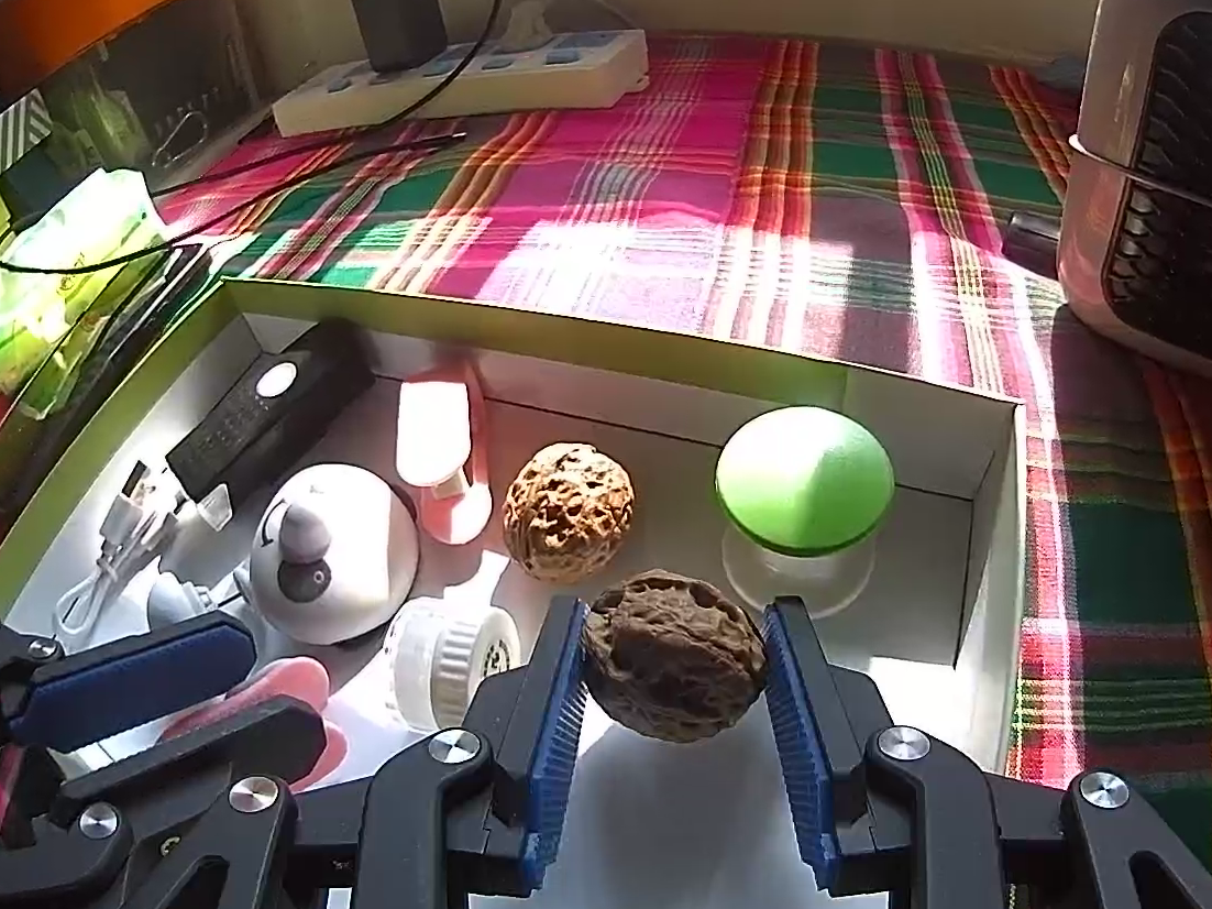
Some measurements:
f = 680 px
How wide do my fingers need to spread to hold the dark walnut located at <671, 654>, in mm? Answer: 31 mm
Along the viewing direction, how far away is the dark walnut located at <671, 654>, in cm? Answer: 10.1 cm
